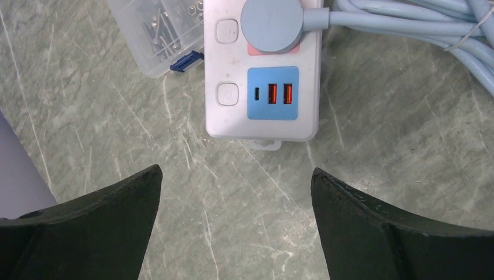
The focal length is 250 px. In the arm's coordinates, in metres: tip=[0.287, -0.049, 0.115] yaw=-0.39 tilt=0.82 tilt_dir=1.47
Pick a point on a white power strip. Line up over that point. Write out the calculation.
White power strip: at (261, 86)
Where the gripper would land: (272, 148)
Offset right in the picture ≈ 0.008 m, ignoring height (the point only appears left of the landing spot because of the viewpoint)
Offset up in the picture ≈ 0.052 m
Picture right, in the arm's axes = (cos(yaw), sin(yaw)) = (cos(-0.39), sin(-0.39)) = (0.925, -0.380)
Picture up, in the arm's axes = (-sin(yaw), cos(yaw)) = (0.380, 0.925)
Move = offset right × picture right + offset up × picture up = 0.008 × (0.925, -0.380) + 0.052 × (0.380, 0.925) = (0.027, 0.045) m
New position = tip + move = (0.287, -0.049) + (0.027, 0.045) = (0.314, -0.004) m
Distance to move = √(0.027² + 0.045²) = 0.052 m
Lined up to begin with (within 0.02 m)? 0.052 ≥ 0.02, so no
